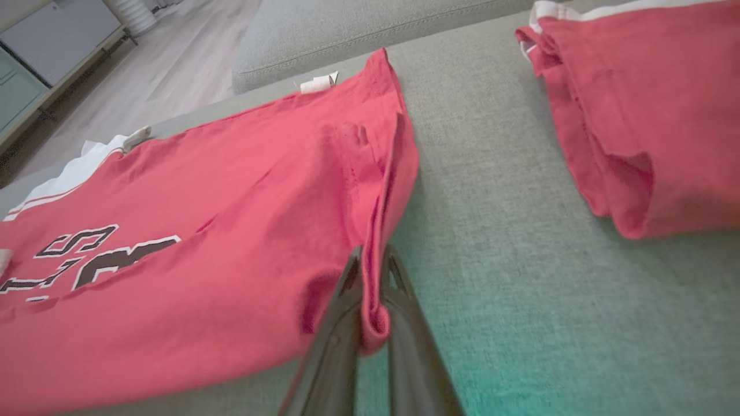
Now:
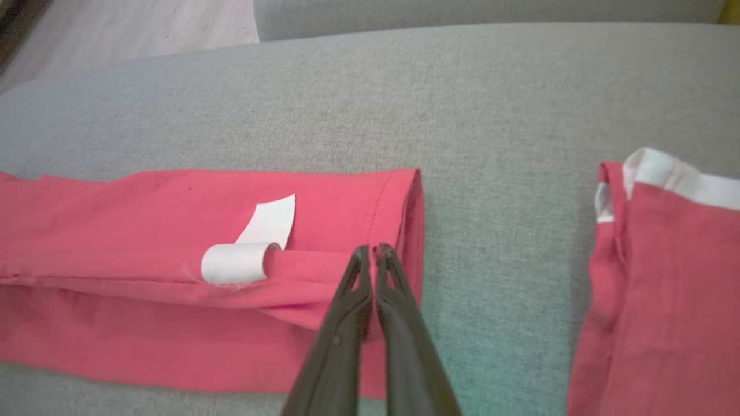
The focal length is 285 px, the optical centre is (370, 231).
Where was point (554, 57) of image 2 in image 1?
[467, 31]
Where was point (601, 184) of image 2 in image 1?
[521, 42]
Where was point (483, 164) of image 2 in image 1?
[440, 80]
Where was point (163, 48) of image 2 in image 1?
hidden
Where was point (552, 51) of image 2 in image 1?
[464, 29]
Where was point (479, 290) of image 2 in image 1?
[467, 137]
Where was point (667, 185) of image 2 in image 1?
[559, 16]
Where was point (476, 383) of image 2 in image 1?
[492, 191]
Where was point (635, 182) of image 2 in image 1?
[538, 21]
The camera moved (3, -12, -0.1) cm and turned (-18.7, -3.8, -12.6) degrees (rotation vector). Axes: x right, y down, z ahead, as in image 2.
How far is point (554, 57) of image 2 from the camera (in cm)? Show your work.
Same point in image 1: (467, 31)
Lens distortion: small
Corrected for the turn = (467, 31) rotated by (18.7, 3.8, 12.6) degrees = (601, -124)
Disparity in y = -124 - 57 = -181 px
Pixels from centre = -124 - 231 = -355 px
Depth = (focal length * move down - pixels from centre * move ahead) / disparity = (285 * (-12) - (-355) * (-0.1)) / (-181) = (-3420 - 35.5) / (-181) = -3455.5 / (-181) = 19.1 cm
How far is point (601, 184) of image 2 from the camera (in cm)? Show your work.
Same point in image 1: (521, 42)
Lens distortion: small
Corrected for the turn = (521, 42) rotated by (18.7, 3.8, 12.6) degrees = (670, -90)
Disparity in y = -90 - 184 = -274 px
Pixels from centre = -90 - 231 = -321 px
Depth = (focal length * move down - pixels from centre * move ahead) / disparity = (285 * (-12) - (-321) * (-0.1)) / (-274) = (-3420 - 32.1) / (-274) = -3452.1 / (-274) = 12.6 cm
